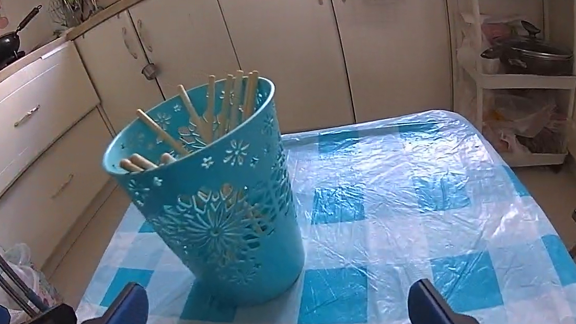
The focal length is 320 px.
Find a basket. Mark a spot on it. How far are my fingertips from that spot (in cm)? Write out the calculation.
Where the fingertips would meet: at (280, 284), depth ≈ 12.9 cm
Basket: at (221, 207), depth ≈ 18.9 cm
Ahead = object depth - fingertip depth = 18.9 - 12.9 = 6.0 cm
Right of the fingertips ≈ -3.4 cm
Down from the fingertips ≈ -3.0 cm
Total distance = sqrt(ahead^2 + right^2 + down^2) = sqrt(6.0^2 + (-3.4)^2 + (-3.0)^2) = 7.5 cm
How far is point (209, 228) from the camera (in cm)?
19.7
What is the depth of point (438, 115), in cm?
40.0
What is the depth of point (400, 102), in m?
1.034
